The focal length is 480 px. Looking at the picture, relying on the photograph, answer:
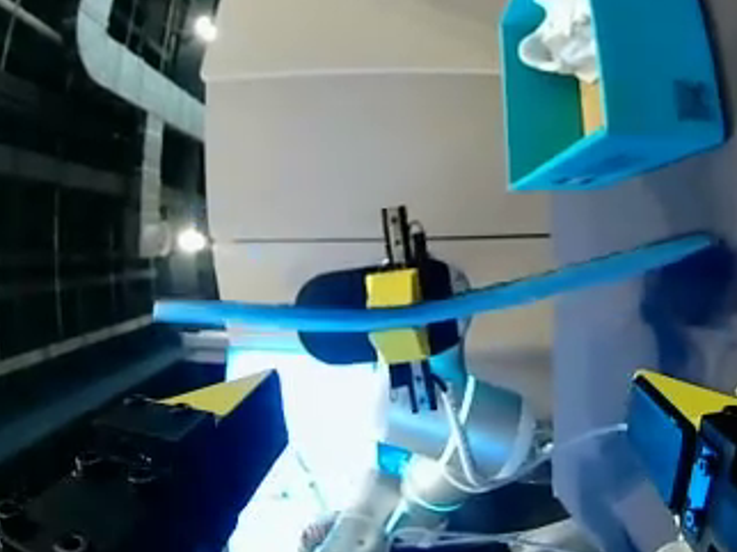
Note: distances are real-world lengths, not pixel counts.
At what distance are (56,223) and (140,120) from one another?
1.695 m

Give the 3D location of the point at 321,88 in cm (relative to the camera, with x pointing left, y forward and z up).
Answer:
(20.3, 179.8, 72.8)

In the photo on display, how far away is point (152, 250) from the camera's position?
221.62 inches

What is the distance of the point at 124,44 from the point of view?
4.393m

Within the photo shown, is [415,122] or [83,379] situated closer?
[415,122]

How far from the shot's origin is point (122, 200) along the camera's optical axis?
16.832 ft

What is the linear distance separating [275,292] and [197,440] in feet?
6.734

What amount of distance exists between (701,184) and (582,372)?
0.473 meters

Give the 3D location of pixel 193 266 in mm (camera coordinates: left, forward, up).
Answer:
(2276, 5976, 59)

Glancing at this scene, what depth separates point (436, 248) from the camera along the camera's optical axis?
199.6 cm

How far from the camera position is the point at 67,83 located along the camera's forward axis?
3.896 m

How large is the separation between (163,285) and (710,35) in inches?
249.77

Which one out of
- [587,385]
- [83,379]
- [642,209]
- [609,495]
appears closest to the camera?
[642,209]

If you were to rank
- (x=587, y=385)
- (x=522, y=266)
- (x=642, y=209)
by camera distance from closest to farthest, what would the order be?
(x=642, y=209) < (x=587, y=385) < (x=522, y=266)

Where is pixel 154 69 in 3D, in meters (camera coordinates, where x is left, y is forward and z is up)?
(2.680, 5.021, 2.313)

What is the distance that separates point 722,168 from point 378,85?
62.05 inches

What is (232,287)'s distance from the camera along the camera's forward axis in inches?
83.13

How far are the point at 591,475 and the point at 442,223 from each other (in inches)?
52.83

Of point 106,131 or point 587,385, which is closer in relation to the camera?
point 587,385

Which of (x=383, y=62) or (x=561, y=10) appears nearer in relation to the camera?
(x=561, y=10)

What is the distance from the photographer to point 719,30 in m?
0.334

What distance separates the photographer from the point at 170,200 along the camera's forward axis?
588.5cm

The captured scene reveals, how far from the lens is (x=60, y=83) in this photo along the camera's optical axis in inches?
149.69
